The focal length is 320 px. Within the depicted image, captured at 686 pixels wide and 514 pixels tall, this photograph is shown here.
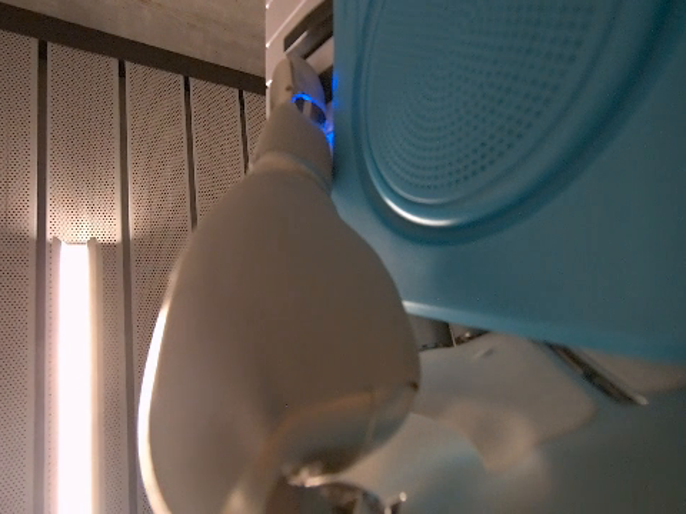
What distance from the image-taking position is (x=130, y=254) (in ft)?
3.214

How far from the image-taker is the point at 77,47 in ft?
3.294

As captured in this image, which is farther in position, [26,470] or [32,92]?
[32,92]

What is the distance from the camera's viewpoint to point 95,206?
955 mm

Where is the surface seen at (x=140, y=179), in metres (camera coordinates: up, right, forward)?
(0.220, -0.626, 1.032)

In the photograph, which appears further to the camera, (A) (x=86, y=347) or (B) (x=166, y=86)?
(B) (x=166, y=86)

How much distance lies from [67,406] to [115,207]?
1.666 ft

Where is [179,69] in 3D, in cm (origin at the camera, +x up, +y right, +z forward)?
(59.5, -56.3, 115.8)

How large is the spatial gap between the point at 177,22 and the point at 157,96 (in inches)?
8.77

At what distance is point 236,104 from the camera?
126.0 cm

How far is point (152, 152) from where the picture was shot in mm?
1063

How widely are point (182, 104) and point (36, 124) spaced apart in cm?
38.7

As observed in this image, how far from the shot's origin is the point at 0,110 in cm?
87.8

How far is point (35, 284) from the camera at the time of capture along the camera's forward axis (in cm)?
84.6

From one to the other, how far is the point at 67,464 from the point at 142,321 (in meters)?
0.353

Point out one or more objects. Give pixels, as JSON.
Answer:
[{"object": "keyboard", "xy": [572, 157]}]

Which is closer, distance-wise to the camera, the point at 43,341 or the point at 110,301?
the point at 43,341

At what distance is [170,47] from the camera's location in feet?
3.782
